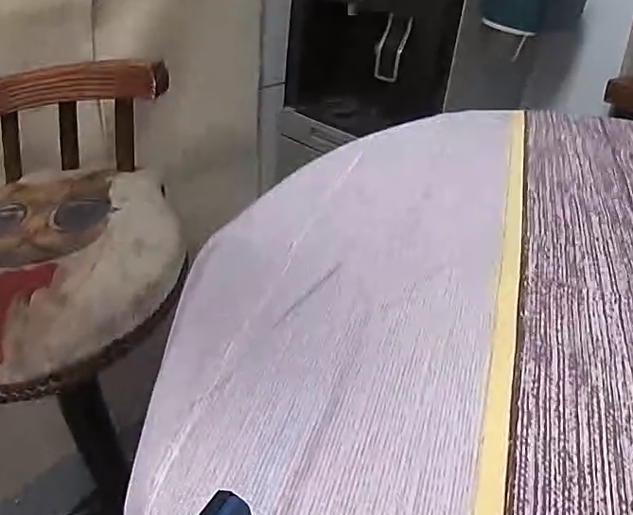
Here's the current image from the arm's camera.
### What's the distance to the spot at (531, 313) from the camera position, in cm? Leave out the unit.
27

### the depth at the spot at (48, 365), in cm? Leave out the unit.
41

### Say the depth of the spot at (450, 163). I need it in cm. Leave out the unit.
42

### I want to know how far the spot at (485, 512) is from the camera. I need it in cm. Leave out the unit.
18

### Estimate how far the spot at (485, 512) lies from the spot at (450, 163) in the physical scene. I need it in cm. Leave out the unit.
29

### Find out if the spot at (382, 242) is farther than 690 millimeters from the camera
No.

